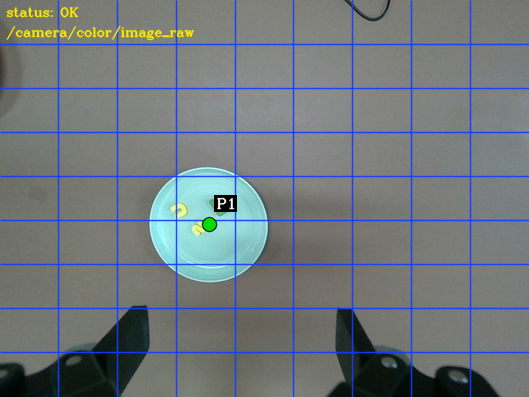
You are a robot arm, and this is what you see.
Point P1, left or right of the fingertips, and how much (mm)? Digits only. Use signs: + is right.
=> -85
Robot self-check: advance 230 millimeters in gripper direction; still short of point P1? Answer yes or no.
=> yes
